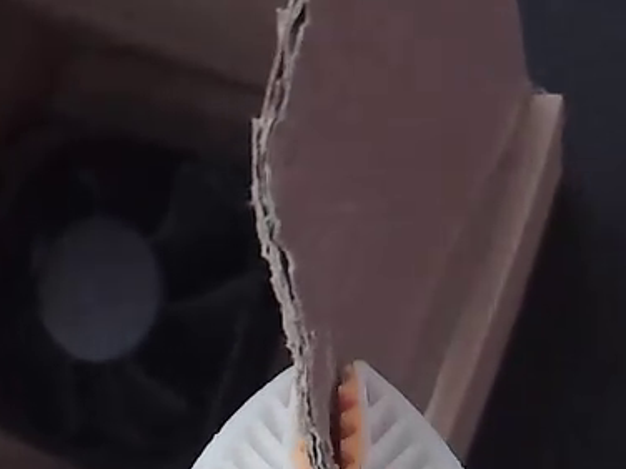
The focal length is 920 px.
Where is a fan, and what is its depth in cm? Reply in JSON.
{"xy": [129, 315], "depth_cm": 25.2}
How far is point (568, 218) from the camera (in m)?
0.255
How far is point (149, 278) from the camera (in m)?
0.253
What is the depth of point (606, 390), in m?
0.246
